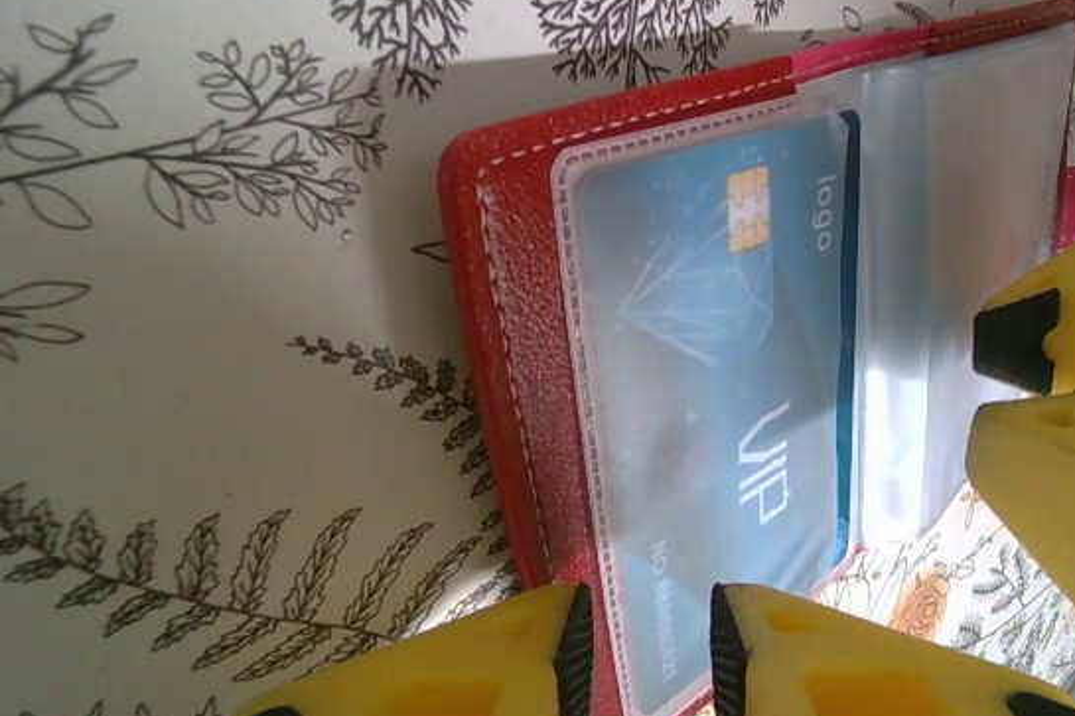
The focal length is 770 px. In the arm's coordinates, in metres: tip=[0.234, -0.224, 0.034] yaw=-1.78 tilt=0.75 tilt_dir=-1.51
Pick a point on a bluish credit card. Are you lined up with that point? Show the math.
Bluish credit card: at (732, 375)
Where the gripper would land, going straight down: (591, 576)
Gap right in the image ≈ 0.026 m
Gap up in the image ≈ 0.023 m
Image right, in the arm's axes = (cos(yaw), sin(yaw)) = (cos(-1.78), sin(-1.78)) = (-0.208, -0.978)
Image up, in the arm's axes = (-sin(yaw), cos(yaw)) = (0.978, -0.208)
Move = gap right * image right + gap up * image up = 0.026 * (-0.208, -0.978) + 0.023 * (0.978, -0.208) = (0.017, -0.030) m
Target = tip + move = (0.234, -0.224) + (0.017, -0.030) = (0.251, -0.254) m
Distance to move = sqrt(0.017^2 + (-0.030)^2) = 0.034 m
Lined up (within 0.02 m)? 0.034 >= 0.02, so no
